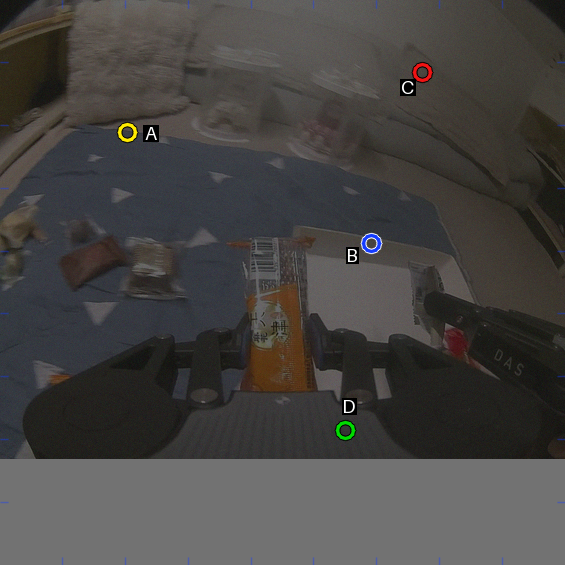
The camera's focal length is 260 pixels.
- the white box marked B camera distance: 40.7 cm
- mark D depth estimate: 4.8 cm
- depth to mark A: 48.4 cm
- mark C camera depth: 78.5 cm
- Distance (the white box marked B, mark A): 57.7 cm
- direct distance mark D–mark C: 123.7 cm
